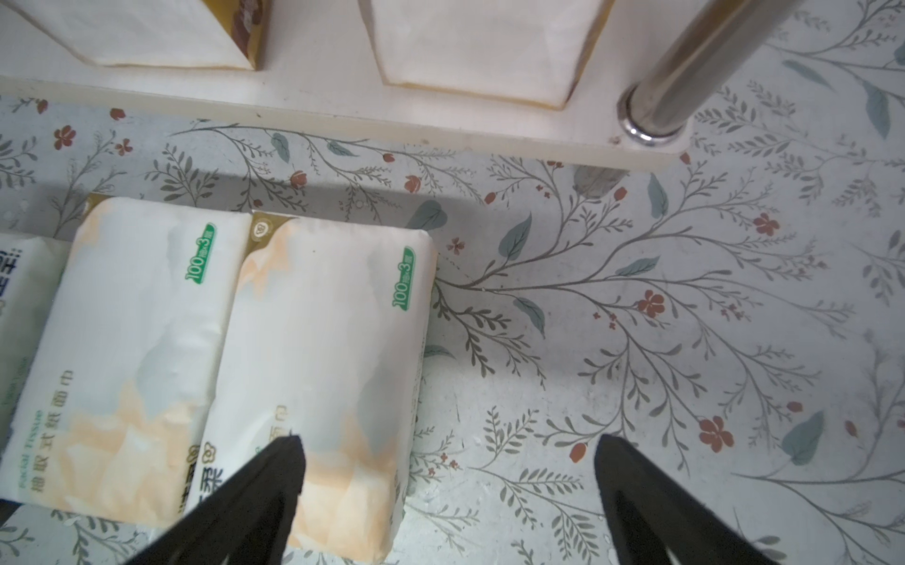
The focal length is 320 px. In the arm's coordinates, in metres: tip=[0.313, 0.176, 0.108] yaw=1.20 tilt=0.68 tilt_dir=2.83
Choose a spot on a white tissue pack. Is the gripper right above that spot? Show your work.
White tissue pack: at (118, 395)
Where the gripper would land: (457, 405)
Offset right in the picture ≈ -0.148 m
Offset up in the picture ≈ 0.010 m
Picture right, in the arm's axes = (cos(yaw), sin(yaw)) = (cos(1.20), sin(1.20)) = (0.362, 0.932)
Picture up, in the arm's axes = (-sin(yaw), cos(yaw)) = (-0.932, 0.362)
Move = offset right × picture right + offset up × picture up = -0.148 × (0.362, 0.932) + 0.010 × (-0.932, 0.362) = (-0.063, -0.134) m
New position = tip + move = (0.313, 0.176) + (-0.063, -0.134) = (0.250, 0.042) m
Length of the move = √((-0.063)² + (-0.134)²) = 0.148 m
Lined up (within 0.02 m)? 0.148 ≥ 0.02, so no
